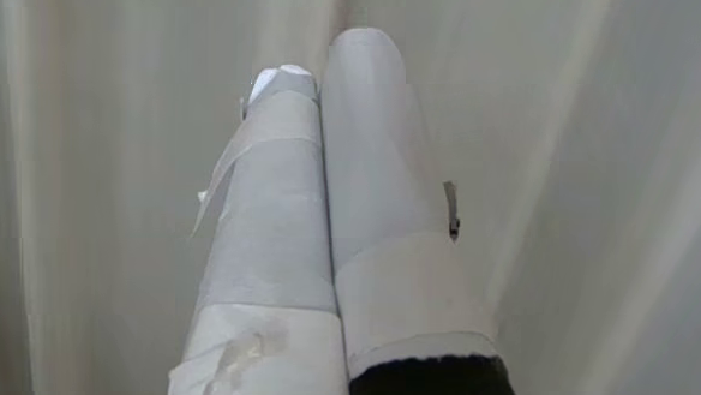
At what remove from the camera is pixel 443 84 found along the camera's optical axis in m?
0.580

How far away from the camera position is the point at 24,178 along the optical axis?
23.72 inches

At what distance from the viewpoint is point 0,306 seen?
0.723 metres

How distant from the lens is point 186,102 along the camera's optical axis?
0.590 meters

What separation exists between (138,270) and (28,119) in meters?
0.189

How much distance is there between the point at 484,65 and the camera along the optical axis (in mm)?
565

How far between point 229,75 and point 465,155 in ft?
0.629

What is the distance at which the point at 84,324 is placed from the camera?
73.6 centimetres

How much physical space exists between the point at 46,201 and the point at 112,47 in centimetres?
15.7

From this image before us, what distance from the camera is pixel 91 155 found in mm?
617

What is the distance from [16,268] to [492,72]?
454mm

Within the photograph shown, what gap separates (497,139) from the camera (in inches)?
23.40

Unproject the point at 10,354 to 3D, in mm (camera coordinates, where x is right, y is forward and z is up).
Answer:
(-347, 764, -161)

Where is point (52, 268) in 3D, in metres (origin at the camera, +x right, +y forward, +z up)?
(-0.269, 0.677, -0.064)

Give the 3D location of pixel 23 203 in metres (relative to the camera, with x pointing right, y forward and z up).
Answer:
(-0.273, 0.619, -0.006)

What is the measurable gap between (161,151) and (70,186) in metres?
0.087

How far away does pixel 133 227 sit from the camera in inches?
26.34
